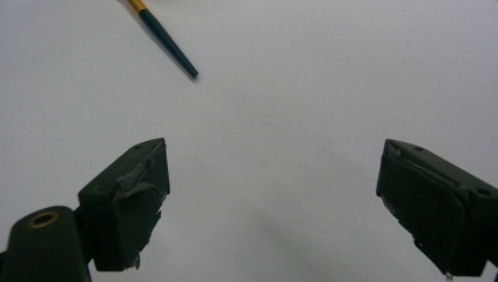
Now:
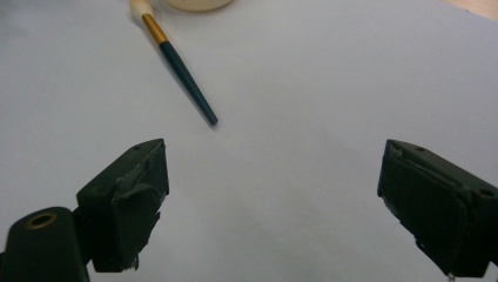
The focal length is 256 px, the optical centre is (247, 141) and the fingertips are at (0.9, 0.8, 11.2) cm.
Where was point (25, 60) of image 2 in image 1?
[5, 31]
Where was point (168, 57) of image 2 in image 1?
[148, 22]
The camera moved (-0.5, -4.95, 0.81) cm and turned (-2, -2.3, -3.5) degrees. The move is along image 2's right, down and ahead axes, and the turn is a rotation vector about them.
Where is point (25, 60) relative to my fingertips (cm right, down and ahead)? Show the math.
Match in image 1: (5, 31)
Lens distortion: small
Corrected for the turn = (5, 31) rotated by (2, 2.3, 3.5) degrees = (27, 10)
Shift in y = 10 - 60 = -50 px
Pixels from centre = 10 - 141 = -131 px
Depth = (focal length * move down - pixels from centre * move ahead) / shift = (256 * (-4.95) - (-131) * 0.81) / (-50) = (-1267.2 - (-106.11)) / (-50) = -1161.09 / (-50) = 23.2 cm
Right of the camera ≈ -20.4 cm
Down from the camera ≈ -7.4 cm
Offset = (right, down, depth) - fingertips = (-20.4, -7.4, 23.2) - (0.9, 0.8, 11.2) = (-21.3, -8.2, 12.0) cm
Between the fingers? no
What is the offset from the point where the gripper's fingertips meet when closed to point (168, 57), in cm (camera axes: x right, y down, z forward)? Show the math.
Match in image 1: (148, 22)
Lens distortion: small
Corrected for the turn = (148, 22) rotated by (2, 2.3, 3.5) degrees = (166, 7)
Shift in y = 7 - 57 = -50 px
Pixels from centre = 7 - 141 = -134 px
Depth = (focal length * move down - pixels from centre * move ahead) / shift = (256 * (-4.95) - (-134) * 0.81) / (-50) = (-1267.2 - (-108.54)) / (-50) = -1158.66 / (-50) = 23.2 cm
Right of the camera = (x - centre x) * depth / focal length = (168 - 247) * 23.2 / 256 = -7.2 cm
Down from the camera = (y - centre y) * depth / focal length = (57 - 141) * 23.2 / 256 = -7.6 cm
Offset = (right, down, depth) - fingertips = (-7.2, -7.6, 23.2) - (0.9, 0.8, 11.2) = (-8.1, -8.4, 12.0) cm
Between the fingers? no
